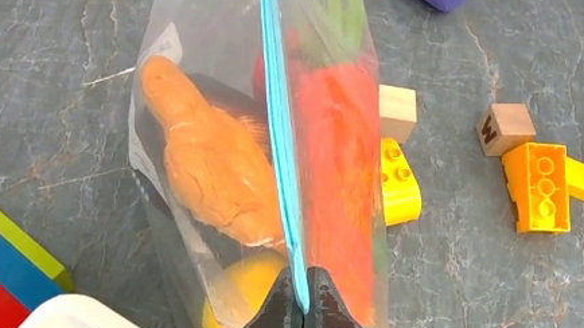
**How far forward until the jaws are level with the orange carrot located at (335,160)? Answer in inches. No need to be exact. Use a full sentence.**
The approach-axis offset between the TCP and the orange carrot located at (335,160) is 4 in.

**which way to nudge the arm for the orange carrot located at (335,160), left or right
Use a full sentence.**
With respect to the fingers, the orange carrot located at (335,160) is located on the right.

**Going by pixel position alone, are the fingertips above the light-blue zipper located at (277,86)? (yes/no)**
No.

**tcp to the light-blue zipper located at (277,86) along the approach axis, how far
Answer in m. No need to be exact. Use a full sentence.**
The axial distance from the jaws to the light-blue zipper located at (277,86) is 0.04 m.

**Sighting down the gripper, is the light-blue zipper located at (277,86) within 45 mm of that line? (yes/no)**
Yes.

